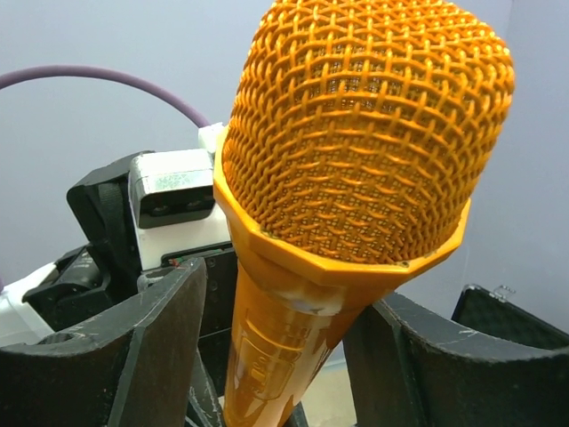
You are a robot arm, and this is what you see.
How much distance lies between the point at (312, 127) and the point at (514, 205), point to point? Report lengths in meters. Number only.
0.769
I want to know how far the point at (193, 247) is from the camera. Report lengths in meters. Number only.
0.230
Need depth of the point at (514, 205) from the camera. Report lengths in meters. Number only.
0.716
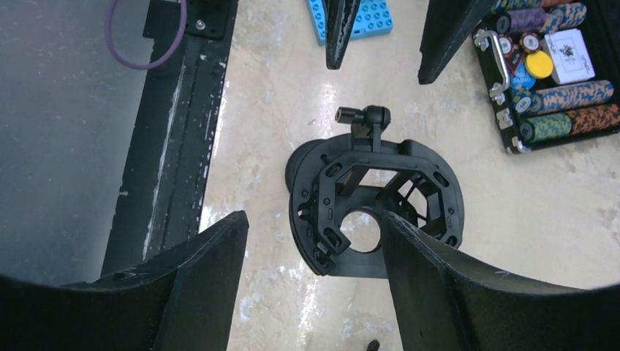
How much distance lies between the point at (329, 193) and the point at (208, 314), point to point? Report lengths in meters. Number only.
0.088
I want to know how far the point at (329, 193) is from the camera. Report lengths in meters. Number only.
0.169
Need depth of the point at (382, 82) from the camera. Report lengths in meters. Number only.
0.520
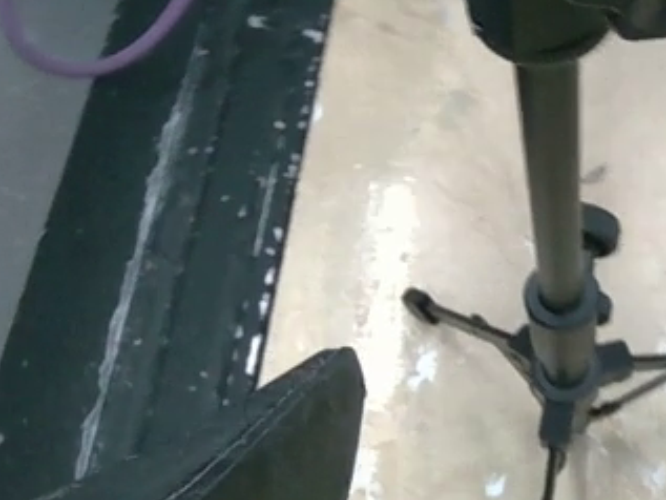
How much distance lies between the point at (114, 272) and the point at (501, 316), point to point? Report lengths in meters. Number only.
0.177
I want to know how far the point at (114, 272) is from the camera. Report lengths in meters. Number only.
0.450
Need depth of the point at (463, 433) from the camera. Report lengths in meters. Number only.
0.386
